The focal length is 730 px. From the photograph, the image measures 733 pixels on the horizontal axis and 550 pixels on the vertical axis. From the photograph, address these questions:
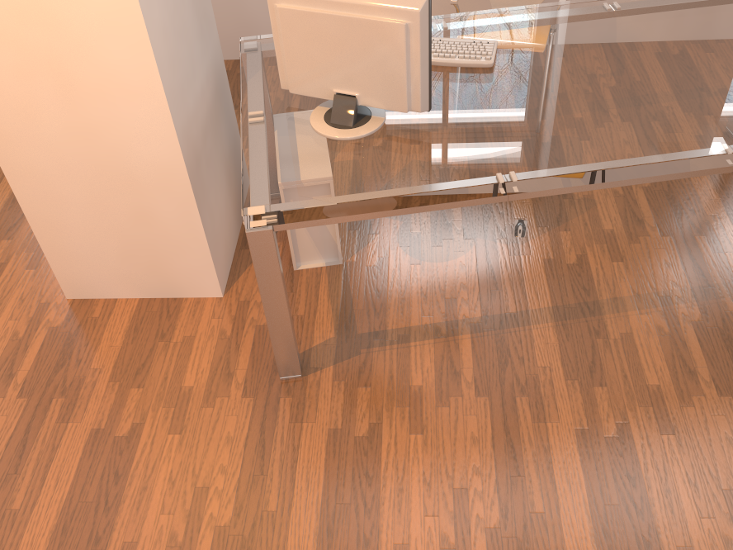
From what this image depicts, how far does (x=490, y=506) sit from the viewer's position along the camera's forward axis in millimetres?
2179

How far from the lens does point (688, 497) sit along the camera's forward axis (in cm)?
216

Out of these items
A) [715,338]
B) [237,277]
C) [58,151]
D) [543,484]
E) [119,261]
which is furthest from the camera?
[237,277]

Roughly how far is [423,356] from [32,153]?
1.49 meters

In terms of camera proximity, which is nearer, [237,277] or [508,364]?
[508,364]

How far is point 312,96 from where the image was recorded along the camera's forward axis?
237 centimetres

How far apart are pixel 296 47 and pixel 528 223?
1.31 meters

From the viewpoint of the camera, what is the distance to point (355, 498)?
223 centimetres

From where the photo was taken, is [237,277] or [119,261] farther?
[237,277]

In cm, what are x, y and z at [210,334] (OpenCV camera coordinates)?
(-58, 22, 274)

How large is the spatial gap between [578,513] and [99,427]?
61.7 inches

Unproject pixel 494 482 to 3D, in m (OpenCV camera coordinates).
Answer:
(0.39, 0.64, 2.23)

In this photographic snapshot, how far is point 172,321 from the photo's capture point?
9.19 feet

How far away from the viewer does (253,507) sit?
7.31 feet

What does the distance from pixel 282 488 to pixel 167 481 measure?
367 mm

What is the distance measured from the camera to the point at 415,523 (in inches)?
84.8

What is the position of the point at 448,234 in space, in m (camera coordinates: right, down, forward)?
(0.34, -0.17, 3.07)

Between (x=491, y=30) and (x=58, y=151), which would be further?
(x=491, y=30)

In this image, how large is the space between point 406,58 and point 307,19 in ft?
1.05

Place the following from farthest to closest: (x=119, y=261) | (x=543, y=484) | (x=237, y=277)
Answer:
(x=237, y=277), (x=119, y=261), (x=543, y=484)

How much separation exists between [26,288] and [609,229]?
2.40m

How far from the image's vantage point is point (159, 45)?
7.25ft

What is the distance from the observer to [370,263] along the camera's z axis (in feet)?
9.74
